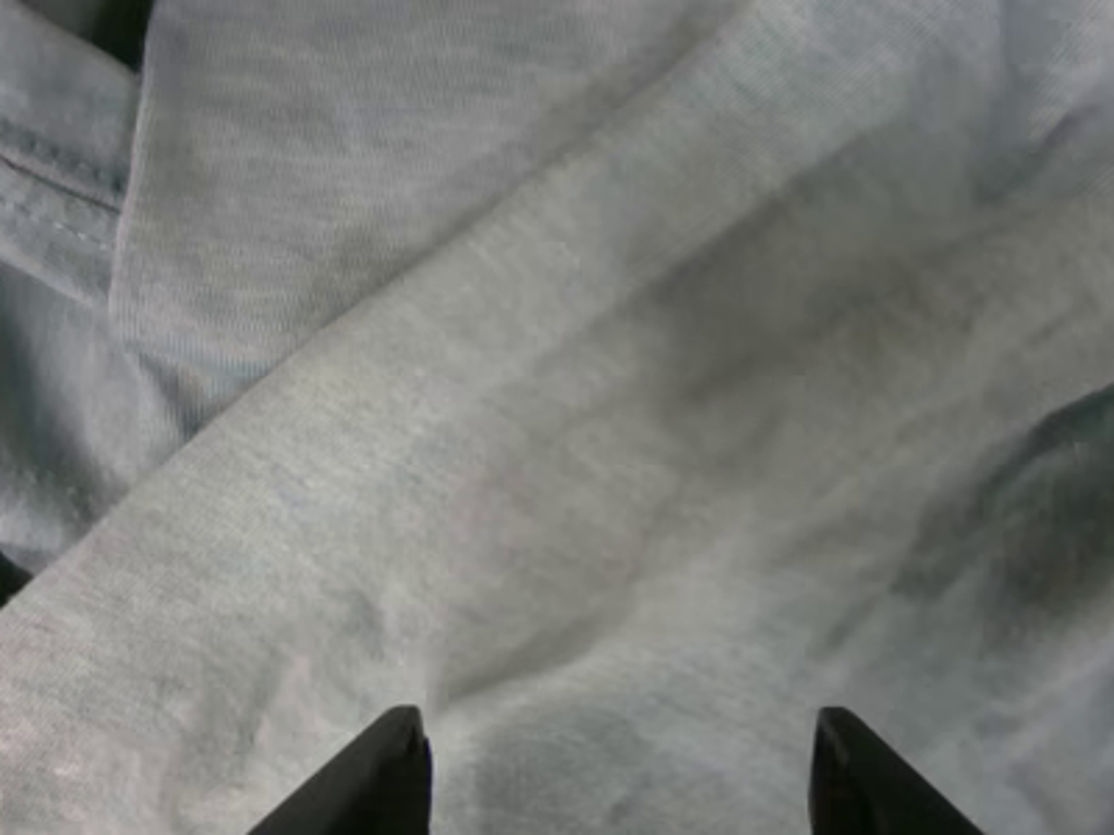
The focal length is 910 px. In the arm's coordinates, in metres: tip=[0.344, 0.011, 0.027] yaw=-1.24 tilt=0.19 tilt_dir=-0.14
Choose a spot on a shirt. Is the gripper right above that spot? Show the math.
Shirt: at (711, 349)
Where the gripper would land: (598, 593)
Offset right in the picture ≈ 0.015 m
Offset up in the picture ≈ 0.035 m
Picture right, in the arm's axes = (cos(yaw), sin(yaw)) = (cos(-1.24), sin(-1.24)) = (0.325, -0.946)
Picture up, in the arm's axes = (-sin(yaw), cos(yaw)) = (0.946, 0.325)
Move = offset right · picture right + offset up · picture up = 0.015 · (0.325, -0.946) + 0.035 · (0.946, 0.325) = (0.038, -0.003) m
Target = tip + move = (0.344, 0.011) + (0.038, -0.003) = (0.382, 0.008) m
Distance to move = √(0.038² + (-0.003)²) = 0.038 m
Lined up (within 0.02 m)? 0.038 ≥ 0.02, so no
